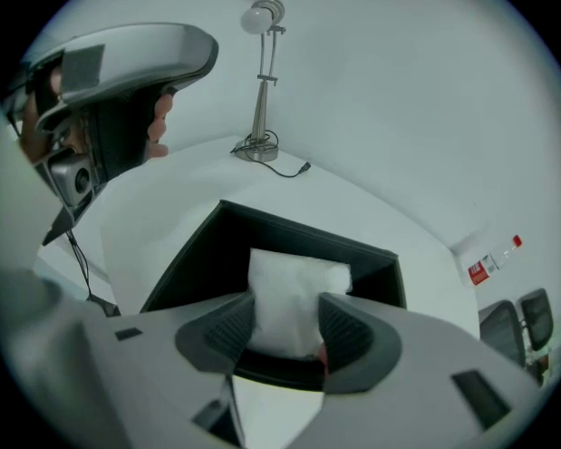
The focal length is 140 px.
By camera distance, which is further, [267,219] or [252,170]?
[252,170]

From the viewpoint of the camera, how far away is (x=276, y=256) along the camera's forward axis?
0.367 ft

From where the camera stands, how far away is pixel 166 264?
169 mm

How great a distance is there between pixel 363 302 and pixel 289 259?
6.3 cm

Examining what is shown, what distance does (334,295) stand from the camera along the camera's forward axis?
95 millimetres

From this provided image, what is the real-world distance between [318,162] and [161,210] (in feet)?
1.631

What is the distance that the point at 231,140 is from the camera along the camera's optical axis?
0.533 meters

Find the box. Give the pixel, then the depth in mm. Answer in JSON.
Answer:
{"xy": [308, 235], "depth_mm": 123}

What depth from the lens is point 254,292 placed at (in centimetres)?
10.2

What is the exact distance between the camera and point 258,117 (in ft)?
1.138

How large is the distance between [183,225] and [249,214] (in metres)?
0.174

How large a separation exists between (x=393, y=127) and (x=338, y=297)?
17.89 inches

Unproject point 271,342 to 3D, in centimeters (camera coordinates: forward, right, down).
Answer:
(8.8, -0.7, 9.3)

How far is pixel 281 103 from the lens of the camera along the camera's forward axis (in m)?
0.419

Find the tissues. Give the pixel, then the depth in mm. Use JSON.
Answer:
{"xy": [295, 293], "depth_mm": 101}

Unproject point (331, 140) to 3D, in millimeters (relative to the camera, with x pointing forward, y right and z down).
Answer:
(399, 168, -281)

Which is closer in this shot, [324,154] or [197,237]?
[197,237]

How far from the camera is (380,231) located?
0.940 feet

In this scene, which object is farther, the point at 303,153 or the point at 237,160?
the point at 303,153
